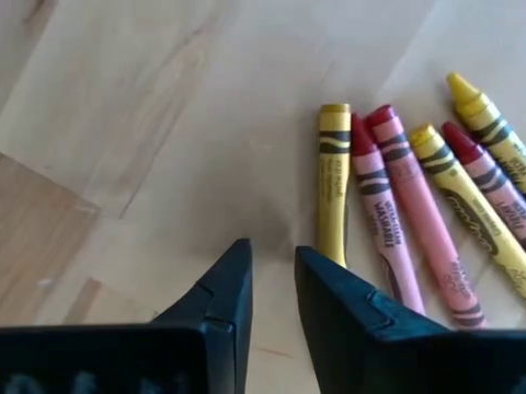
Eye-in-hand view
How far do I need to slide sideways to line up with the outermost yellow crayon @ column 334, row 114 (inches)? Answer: About 0.6 in to the right.
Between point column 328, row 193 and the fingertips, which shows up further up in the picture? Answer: In the picture, point column 328, row 193 appears further up.
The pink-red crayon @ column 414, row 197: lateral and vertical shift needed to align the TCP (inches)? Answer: 1.6 in to the right and 0.7 in up, roughly.
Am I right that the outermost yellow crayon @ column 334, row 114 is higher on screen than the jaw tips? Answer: Yes.
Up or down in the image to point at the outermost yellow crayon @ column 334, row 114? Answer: Move up in the image.
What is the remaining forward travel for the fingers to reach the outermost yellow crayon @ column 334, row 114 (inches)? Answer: 0.3 in from the fingertips.
